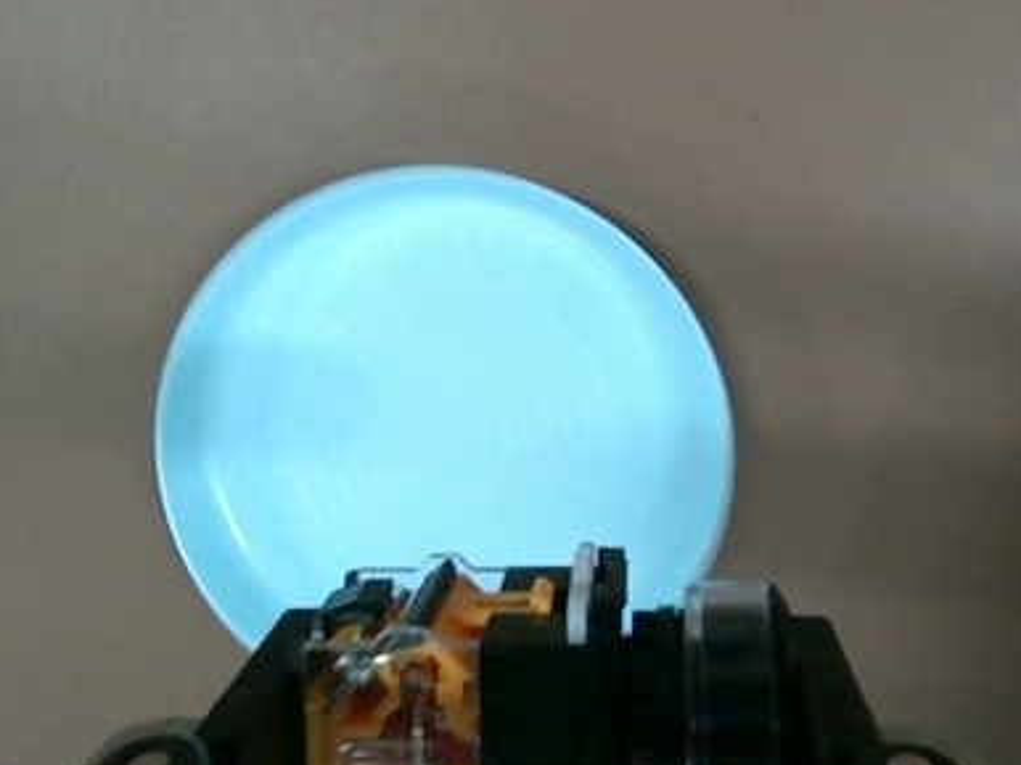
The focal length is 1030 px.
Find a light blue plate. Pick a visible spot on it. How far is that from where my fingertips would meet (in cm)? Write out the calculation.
Where the fingertips would meet: pixel (555, 690), depth ≈ 16.4 cm
Light blue plate: pixel (437, 358), depth ≈ 33.8 cm
Ahead = object depth − fingertip depth = 33.8 − 16.4 = 17.4 cm
Right of the fingertips ≈ -5.0 cm
Down from the fingertips ≈ -4.4 cm
Straight-line distance = √(ahead² + right² + down²) = √(17.4² + (-5.0)² + (-4.4)²) = 18.6 cm
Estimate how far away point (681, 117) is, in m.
0.336
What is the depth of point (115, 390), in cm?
34.4
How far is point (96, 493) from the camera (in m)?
0.349
